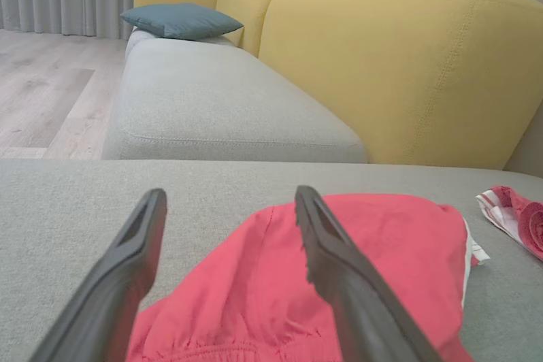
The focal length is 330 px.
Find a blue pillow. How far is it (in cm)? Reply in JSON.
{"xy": [172, 20], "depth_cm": 157.5}
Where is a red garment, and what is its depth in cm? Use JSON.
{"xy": [242, 323], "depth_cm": 20.0}
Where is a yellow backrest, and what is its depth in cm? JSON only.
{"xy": [423, 58], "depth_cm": 64.6}
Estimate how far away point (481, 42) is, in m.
0.591
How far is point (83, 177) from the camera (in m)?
0.397
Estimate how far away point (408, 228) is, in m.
0.282
